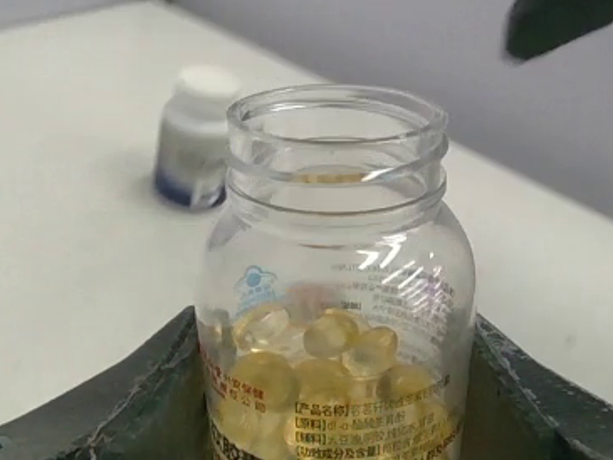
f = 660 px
What's the as-the-crow-flies distance from the spot at pixel column 217, row 403 to the spot at pixel column 294, row 209 (centimetres)? 4
What's the as-the-crow-flies distance from the spot at pixel column 199, row 128 to the spot at pixel column 71, row 22 (centimetres)? 31
What's the as-the-crow-flies distance from the spot at pixel column 44, row 88 to the spot at pixel column 466, row 79 (centimetres)? 39
How far off is the spot at pixel column 466, row 79 from whoever took this picture (centimetres)? 65
